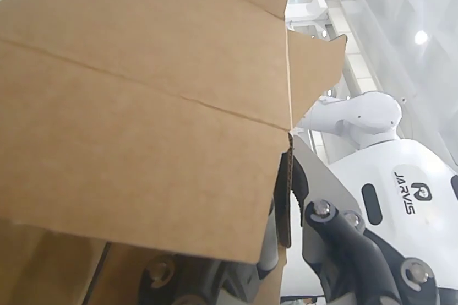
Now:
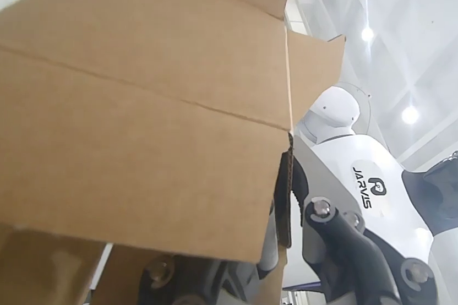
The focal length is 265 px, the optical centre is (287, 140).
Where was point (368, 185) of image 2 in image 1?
[411, 190]
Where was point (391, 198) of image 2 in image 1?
[438, 204]
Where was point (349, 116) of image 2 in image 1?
[388, 120]
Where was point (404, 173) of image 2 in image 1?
[455, 178]
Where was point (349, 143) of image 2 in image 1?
[391, 148]
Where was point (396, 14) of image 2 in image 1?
[451, 13]
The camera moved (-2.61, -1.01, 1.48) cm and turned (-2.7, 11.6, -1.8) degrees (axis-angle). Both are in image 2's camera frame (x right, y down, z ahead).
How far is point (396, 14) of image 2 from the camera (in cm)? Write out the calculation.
Match in image 1: (451, 13)
Lens distortion: too large to triangulate
Estimated depth ≈ 485.7 cm
